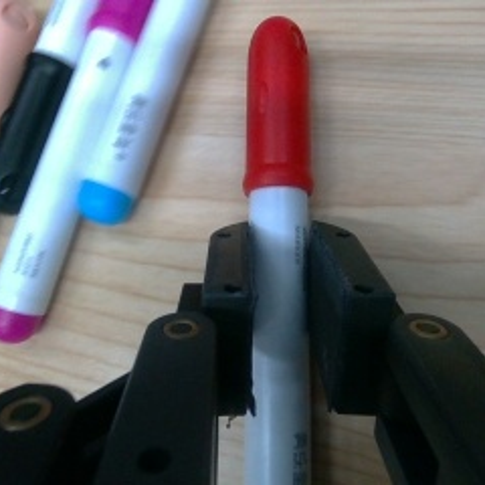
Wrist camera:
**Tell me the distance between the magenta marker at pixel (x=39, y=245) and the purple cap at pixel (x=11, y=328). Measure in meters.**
0.023

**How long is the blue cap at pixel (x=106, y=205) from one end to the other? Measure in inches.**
0.6

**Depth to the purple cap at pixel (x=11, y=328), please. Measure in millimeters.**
115

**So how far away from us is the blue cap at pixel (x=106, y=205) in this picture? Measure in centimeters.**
11.5

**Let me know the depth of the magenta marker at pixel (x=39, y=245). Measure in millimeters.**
116

